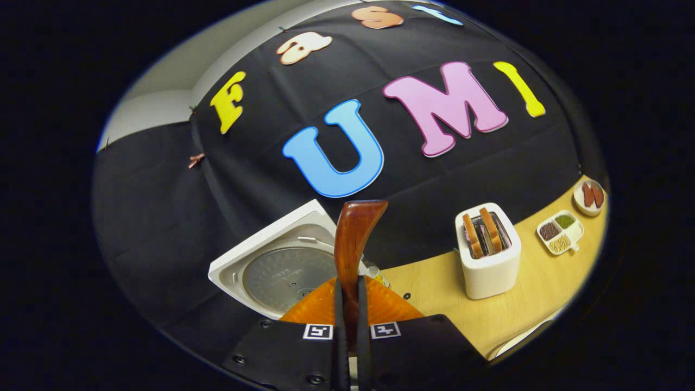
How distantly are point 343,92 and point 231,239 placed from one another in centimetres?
94.5

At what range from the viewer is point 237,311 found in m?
0.570

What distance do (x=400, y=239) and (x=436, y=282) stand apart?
256 millimetres

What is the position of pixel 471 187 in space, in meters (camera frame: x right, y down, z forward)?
(0.403, -0.046, 0.469)

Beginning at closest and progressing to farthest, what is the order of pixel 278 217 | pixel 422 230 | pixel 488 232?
1. pixel 488 232
2. pixel 422 230
3. pixel 278 217

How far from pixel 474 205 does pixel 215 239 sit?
4.101 ft

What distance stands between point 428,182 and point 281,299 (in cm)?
53.3

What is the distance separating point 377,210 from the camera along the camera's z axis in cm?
10.7

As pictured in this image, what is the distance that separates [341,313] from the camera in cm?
8.1

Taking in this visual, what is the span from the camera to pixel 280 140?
607mm

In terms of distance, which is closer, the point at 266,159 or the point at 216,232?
the point at 266,159

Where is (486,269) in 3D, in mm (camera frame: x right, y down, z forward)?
(251, 144, 217)

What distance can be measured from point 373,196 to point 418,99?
0.403 metres

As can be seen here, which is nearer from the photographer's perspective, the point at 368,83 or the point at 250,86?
the point at 368,83

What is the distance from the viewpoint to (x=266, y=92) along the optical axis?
53.3 cm

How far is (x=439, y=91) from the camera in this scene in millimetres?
386

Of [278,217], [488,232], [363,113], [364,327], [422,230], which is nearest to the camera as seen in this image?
[364,327]

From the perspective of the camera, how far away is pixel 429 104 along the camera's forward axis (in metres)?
0.416

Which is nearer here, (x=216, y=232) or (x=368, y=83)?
(x=368, y=83)

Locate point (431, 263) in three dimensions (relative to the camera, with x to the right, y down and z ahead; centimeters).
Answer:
(27.0, 23.9, 49.0)

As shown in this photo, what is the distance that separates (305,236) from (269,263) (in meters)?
0.074

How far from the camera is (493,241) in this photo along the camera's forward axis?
0.226m

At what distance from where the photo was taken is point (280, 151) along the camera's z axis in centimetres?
61.9
